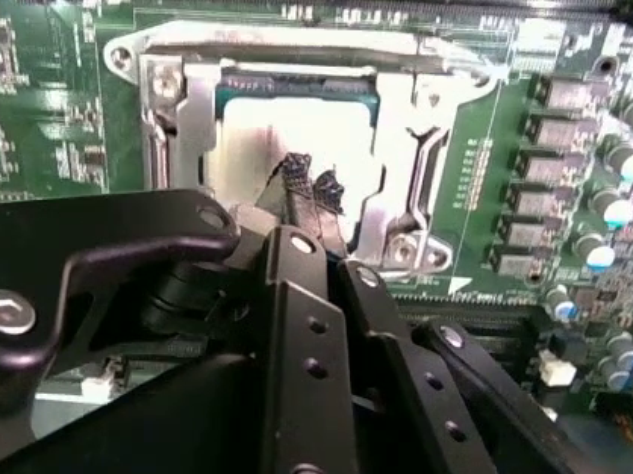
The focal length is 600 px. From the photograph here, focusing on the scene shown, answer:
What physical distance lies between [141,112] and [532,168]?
10.6 cm

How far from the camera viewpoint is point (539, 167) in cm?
17.0

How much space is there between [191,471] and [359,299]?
0.058 metres

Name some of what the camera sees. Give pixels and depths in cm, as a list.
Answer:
- cpu cover (299, 41): 15.4 cm

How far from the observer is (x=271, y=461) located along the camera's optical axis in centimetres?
6.3

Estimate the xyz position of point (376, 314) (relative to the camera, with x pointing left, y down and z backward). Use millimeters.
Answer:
(-11, 14, -114)

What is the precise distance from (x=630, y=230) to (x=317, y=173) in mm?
97

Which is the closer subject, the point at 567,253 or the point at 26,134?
the point at 26,134

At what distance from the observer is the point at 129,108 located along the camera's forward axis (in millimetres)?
162

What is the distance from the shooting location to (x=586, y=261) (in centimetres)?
18.4

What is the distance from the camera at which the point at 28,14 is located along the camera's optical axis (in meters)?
0.148

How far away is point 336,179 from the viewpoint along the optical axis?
16.7cm

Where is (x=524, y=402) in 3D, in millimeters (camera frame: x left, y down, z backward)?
(-37, 30, -112)

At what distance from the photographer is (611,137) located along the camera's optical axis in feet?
0.567

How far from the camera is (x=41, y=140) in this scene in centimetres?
16.5

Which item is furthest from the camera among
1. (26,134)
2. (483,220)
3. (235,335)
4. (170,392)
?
(483,220)

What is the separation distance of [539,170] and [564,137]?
1.0 cm
